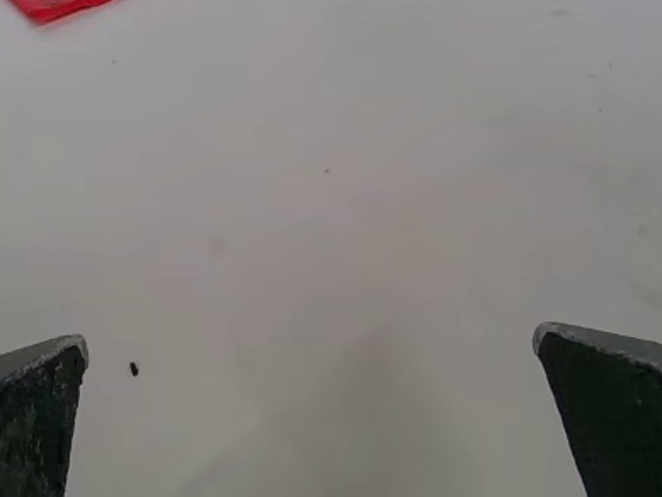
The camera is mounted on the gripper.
Question: Could you estimate how far the surface at (143,16) is from the camera? (in centimetres) A rough figure will do. Tell me briefly.
Answer: 27 centimetres or so.

Question: Taking 50 centimetres as the threshold, is the surface at (57,36) beyond it from the camera? Return a boolean.
Answer: false

Question: Less than 20 centimetres from the camera: is that where the surface at (276,416) is? Return a boolean.
Answer: true

